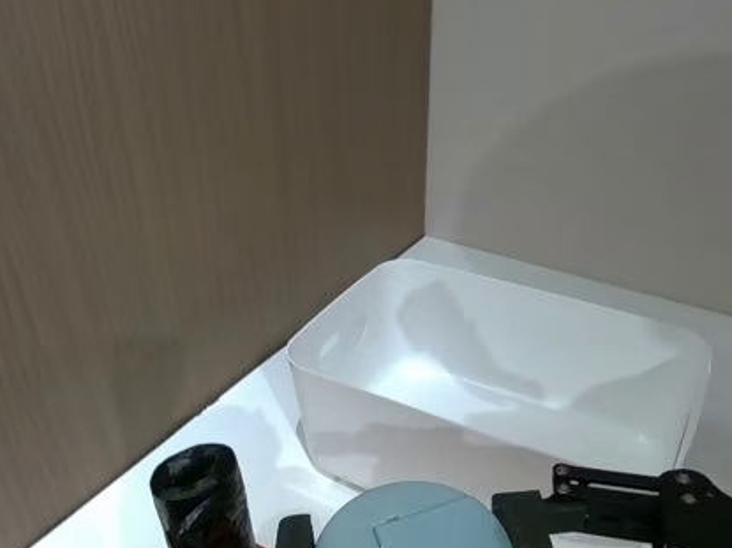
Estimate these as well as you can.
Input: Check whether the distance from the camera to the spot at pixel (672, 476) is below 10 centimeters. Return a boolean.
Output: false
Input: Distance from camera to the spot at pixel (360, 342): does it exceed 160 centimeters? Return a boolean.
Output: false
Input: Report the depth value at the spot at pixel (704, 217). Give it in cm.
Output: 75.8 centimeters
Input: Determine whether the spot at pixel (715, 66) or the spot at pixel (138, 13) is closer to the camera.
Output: the spot at pixel (138, 13)
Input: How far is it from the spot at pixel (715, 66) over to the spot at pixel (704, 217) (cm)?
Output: 16.2 centimeters
